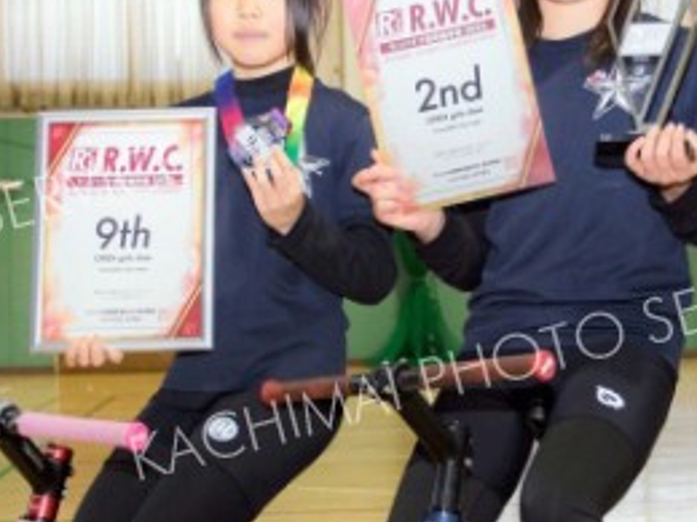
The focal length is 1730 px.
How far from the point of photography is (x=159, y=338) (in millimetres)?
2514

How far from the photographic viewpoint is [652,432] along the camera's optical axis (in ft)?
8.17

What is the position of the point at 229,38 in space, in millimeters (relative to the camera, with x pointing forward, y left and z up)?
(2727, 181, 341)

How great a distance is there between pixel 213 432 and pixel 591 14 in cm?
84

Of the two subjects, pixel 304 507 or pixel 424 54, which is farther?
pixel 304 507

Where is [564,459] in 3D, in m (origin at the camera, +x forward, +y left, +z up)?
(2.37, -0.30, -0.27)

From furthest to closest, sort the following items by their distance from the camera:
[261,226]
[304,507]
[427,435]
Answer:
[304,507] → [261,226] → [427,435]

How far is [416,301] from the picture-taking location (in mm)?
14786

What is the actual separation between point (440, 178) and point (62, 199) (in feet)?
1.87

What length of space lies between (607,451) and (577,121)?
501mm

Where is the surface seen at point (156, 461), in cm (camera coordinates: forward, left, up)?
(269, 29, -31)

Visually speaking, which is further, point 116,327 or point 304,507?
point 304,507

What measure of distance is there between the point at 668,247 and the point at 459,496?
1.72 ft

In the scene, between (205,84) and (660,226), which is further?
(205,84)

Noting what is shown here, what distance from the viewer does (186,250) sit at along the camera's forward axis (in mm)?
2550

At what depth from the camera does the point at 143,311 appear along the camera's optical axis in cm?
253

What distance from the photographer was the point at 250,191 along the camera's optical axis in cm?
260

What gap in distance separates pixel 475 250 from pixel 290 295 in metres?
0.30

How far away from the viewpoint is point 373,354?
1836 cm

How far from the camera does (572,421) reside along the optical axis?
95.3 inches

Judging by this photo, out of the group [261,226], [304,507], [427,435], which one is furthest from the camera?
[304,507]

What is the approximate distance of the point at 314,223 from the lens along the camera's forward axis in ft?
8.23

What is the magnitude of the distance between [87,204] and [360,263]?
1.33ft
